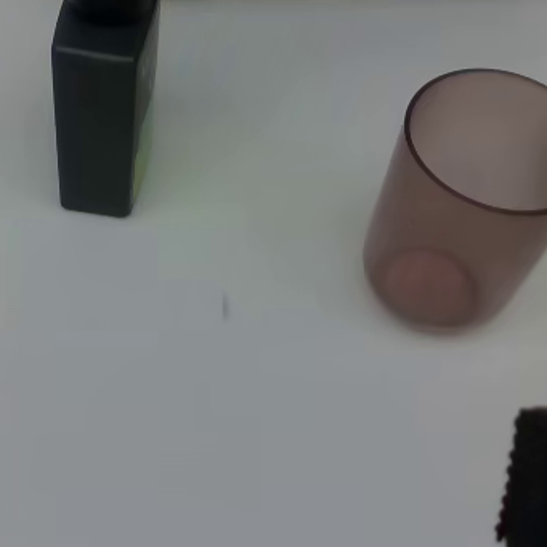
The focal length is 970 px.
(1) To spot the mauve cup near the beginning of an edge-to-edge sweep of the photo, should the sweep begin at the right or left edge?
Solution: right
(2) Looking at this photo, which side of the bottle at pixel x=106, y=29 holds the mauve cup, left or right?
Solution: right
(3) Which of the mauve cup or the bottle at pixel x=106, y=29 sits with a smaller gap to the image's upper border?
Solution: the bottle
